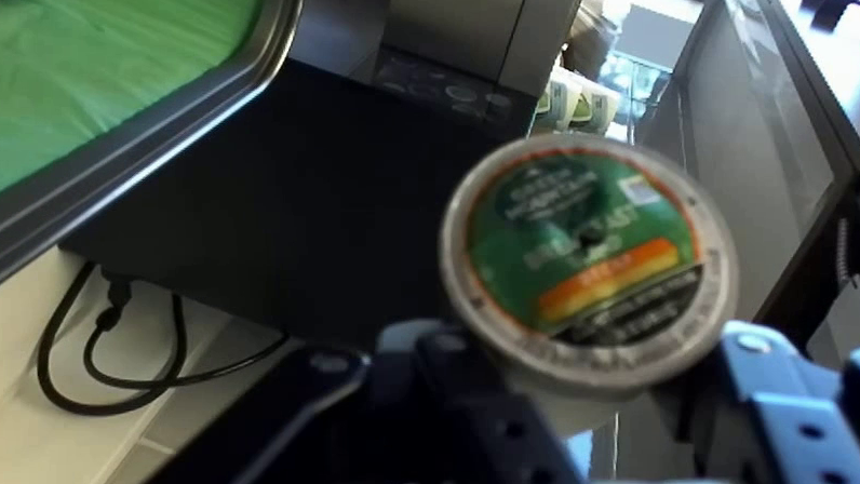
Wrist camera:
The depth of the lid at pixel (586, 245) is 131 mm.
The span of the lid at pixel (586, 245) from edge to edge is 49 mm.
